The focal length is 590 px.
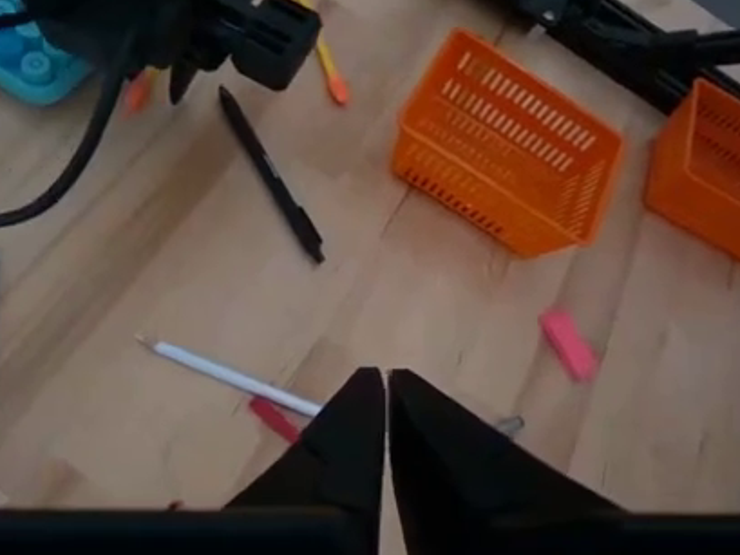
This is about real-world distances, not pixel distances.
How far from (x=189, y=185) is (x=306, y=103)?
11.3 centimetres

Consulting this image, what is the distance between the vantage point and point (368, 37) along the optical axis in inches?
18.94

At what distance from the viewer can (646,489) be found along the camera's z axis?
0.403 m

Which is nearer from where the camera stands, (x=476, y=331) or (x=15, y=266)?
(x=15, y=266)

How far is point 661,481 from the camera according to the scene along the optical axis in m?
0.409

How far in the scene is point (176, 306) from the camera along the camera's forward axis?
342 millimetres

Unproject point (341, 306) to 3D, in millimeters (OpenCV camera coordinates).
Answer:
(-19, 19, 379)

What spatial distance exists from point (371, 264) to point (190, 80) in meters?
0.166

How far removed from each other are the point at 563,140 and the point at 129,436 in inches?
14.66

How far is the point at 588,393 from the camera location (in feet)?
1.372

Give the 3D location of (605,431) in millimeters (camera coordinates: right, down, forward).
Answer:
(162, 107, 410)

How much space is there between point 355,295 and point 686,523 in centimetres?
35.0

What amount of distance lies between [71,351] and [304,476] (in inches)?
11.58

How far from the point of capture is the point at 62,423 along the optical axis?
0.297 meters

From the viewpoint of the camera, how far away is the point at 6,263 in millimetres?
319

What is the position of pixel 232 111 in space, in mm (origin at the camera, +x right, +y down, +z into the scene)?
(-95, -114, 402)

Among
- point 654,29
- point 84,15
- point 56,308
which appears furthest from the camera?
point 654,29

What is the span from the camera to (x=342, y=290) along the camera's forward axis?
0.384m

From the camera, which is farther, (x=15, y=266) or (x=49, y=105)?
(x=49, y=105)

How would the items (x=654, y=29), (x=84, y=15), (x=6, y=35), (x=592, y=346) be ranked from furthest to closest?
(x=654, y=29)
(x=592, y=346)
(x=6, y=35)
(x=84, y=15)

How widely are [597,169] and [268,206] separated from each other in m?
0.247

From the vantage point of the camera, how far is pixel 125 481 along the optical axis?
296 mm

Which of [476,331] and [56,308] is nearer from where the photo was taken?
[56,308]
